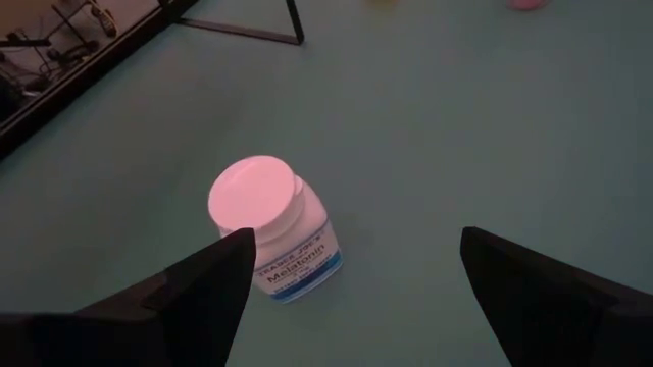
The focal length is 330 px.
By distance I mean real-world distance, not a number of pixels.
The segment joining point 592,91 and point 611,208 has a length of 3.9 in.
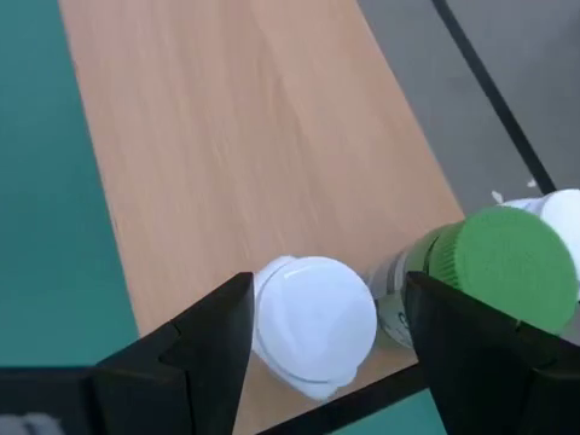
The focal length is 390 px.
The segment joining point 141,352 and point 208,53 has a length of 8.9 in.
